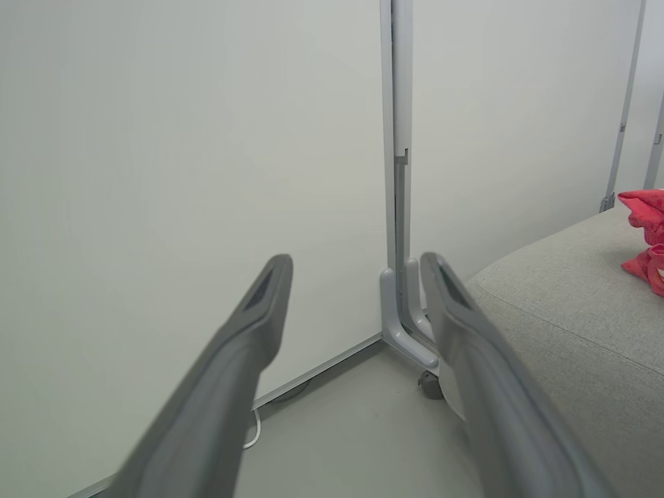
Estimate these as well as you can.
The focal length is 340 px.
Guess how far the spot at pixel (454, 51) is from the lens. In cm, please.
Answer: ~67.6 centimetres
Between the spot at pixel (454, 51) and the seat at (615, 346), what's the distance (cm)?
Answer: ~63.3 centimetres
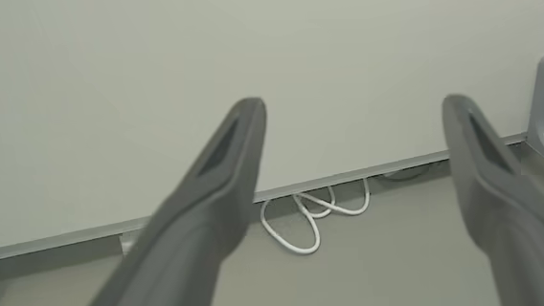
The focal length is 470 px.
Guess how far the spot at pixel (246, 261) is from the lens. In cm, please.
Answer: ~79.6 centimetres
Between the spot at pixel (364, 17) and the spot at pixel (197, 102), what's the distance (cm)?
Answer: ~26.9 centimetres
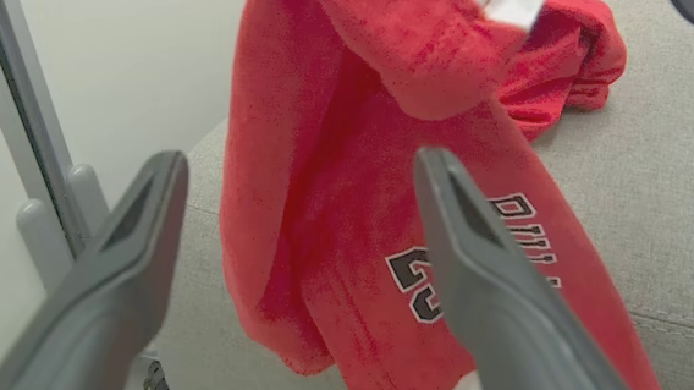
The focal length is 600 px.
Guess how far the spot at pixel (605, 110) is from the lens. In cm, please.
Answer: ~43.4 centimetres
Between the spot at pixel (530, 181) and the spot at pixel (72, 296), what's the distance (cm)?
Answer: ~16.7 centimetres
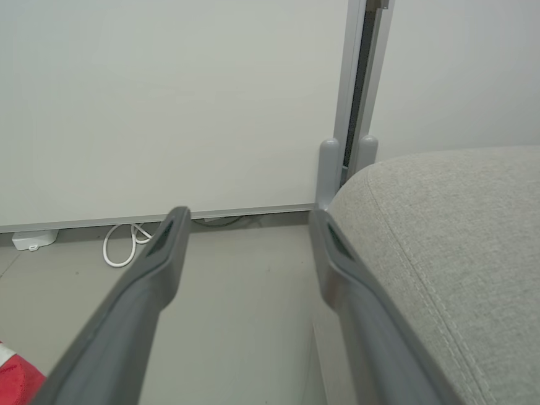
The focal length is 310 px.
Guess how far the spot at pixel (451, 366) is from the lens. In cm, please.
Answer: ~16.7 centimetres
Between the spot at pixel (430, 0) and the spot at pixel (407, 88), what's the distance (cm)?
Answer: ~14.1 centimetres
